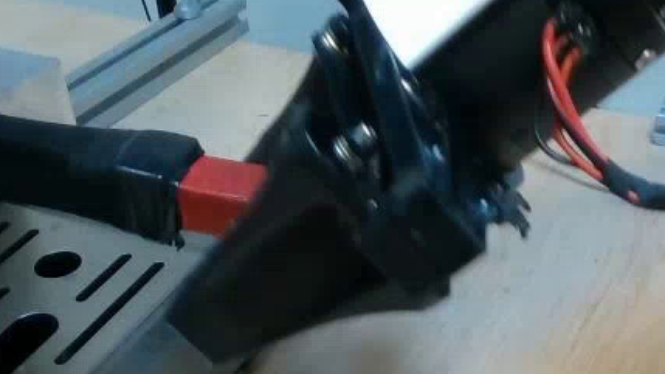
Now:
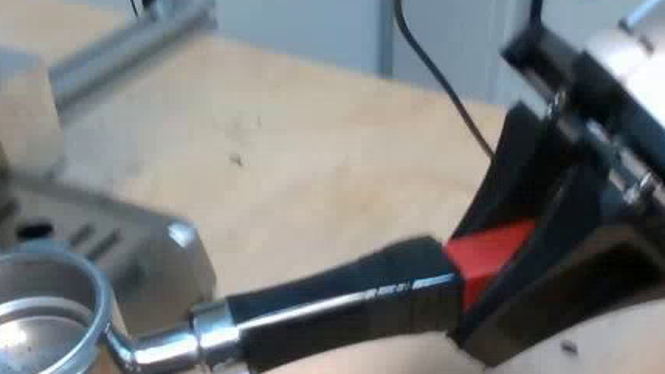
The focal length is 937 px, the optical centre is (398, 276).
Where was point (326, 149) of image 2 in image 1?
hidden
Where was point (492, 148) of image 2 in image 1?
hidden
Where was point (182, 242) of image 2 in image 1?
hidden
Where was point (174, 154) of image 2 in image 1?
hidden
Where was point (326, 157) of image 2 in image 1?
hidden
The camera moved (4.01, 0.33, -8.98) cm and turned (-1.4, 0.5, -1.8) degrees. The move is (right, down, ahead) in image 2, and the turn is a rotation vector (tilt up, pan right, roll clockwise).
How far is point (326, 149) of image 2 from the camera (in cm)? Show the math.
In image 1: hidden, so can't triangulate
Depth ≈ 66.4 cm
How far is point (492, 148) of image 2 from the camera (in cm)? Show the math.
In image 1: hidden, so can't triangulate
Depth ≈ 67.3 cm
